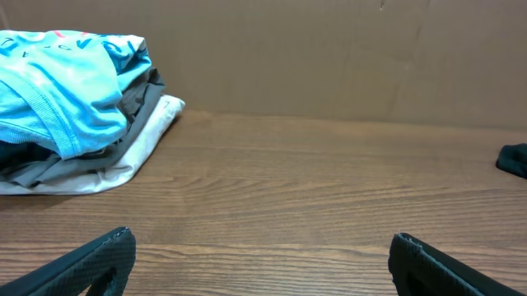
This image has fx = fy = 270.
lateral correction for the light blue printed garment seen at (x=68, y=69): Left
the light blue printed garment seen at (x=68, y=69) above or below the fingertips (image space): Above
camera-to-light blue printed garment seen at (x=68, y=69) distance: 30.4 cm
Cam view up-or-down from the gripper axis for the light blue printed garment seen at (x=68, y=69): Up
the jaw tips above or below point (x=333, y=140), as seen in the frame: Below
